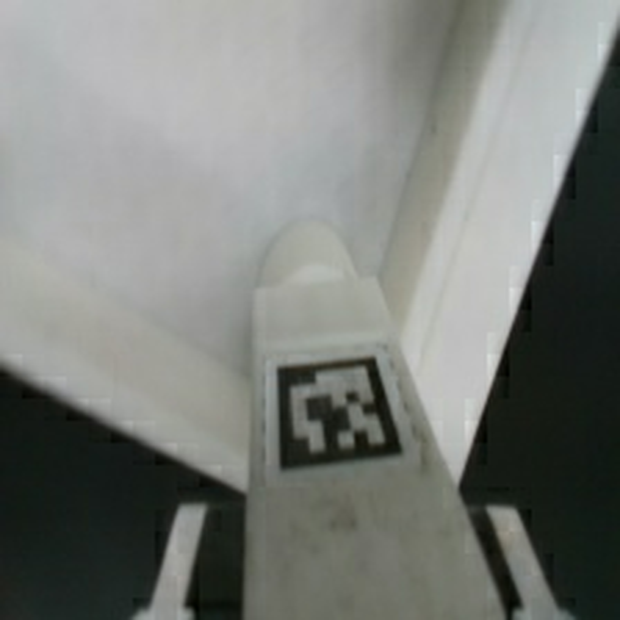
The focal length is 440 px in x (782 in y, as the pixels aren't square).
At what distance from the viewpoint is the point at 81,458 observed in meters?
0.14

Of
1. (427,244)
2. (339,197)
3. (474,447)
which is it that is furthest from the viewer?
(474,447)

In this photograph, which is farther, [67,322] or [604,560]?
[604,560]

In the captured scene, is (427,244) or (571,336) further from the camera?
(571,336)

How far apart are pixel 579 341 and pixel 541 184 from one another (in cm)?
6.0

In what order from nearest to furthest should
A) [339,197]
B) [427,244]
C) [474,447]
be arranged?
[427,244], [339,197], [474,447]

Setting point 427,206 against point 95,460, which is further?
point 95,460

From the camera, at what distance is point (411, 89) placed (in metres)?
0.13

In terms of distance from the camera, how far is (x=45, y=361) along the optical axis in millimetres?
107

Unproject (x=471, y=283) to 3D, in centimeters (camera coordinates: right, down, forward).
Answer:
(4.2, -0.3, 11.6)

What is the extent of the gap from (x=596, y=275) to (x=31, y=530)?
0.20 meters

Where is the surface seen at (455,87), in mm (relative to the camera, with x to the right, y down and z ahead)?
(38, -33, 118)

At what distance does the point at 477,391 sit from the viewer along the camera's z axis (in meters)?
0.12

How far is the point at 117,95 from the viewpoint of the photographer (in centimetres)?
12.0

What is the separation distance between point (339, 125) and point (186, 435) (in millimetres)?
66

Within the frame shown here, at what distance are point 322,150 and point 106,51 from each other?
0.200ft

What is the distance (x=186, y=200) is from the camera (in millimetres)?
128

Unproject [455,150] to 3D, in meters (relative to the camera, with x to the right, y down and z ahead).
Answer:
(0.035, -0.022, 0.110)

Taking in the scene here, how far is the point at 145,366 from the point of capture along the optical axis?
120 millimetres

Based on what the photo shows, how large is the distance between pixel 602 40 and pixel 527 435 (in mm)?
82

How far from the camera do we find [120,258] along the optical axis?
12.9 centimetres

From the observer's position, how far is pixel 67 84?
11.8 centimetres
